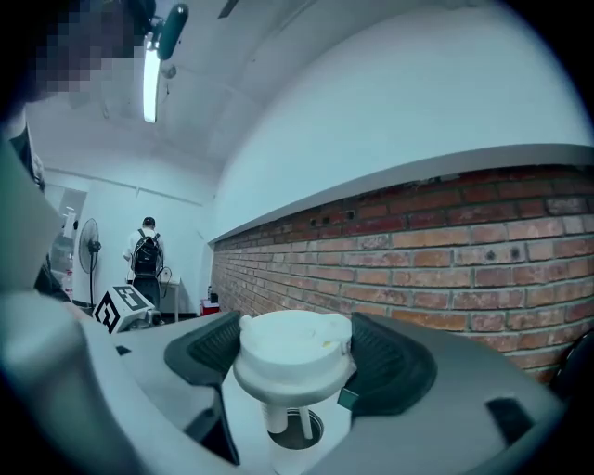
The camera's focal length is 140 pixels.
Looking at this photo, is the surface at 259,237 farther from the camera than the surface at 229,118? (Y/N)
N.

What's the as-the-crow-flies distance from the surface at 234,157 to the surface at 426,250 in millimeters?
I'd say 2444mm.

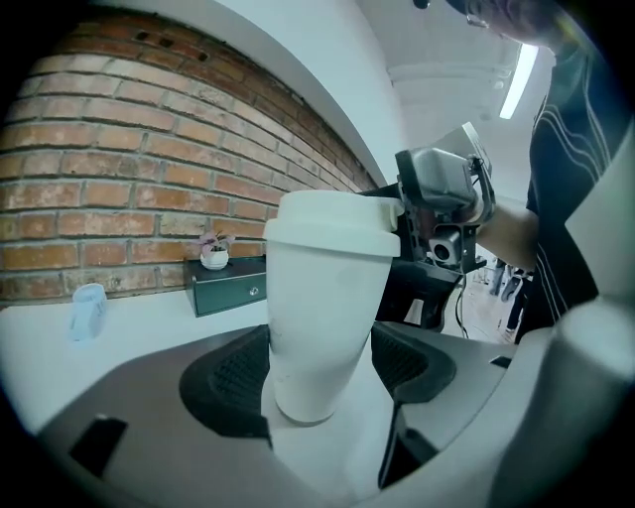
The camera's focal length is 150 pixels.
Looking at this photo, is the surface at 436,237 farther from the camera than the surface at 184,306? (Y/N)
N.

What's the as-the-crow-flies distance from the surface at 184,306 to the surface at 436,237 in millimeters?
I'd say 429mm.

